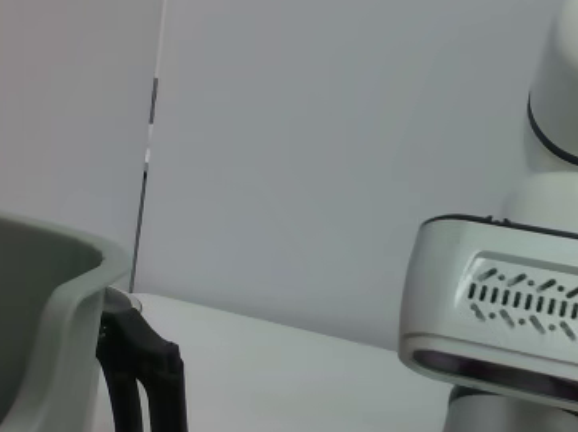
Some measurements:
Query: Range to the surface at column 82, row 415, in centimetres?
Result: 34.2 cm
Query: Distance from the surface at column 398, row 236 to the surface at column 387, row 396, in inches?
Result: 6.7 in
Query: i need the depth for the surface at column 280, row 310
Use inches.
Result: 36.9 in
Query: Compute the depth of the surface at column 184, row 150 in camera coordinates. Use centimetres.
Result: 93.2 cm
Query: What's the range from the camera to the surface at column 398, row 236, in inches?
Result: 35.3 in
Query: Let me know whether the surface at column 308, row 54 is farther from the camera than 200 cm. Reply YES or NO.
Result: NO
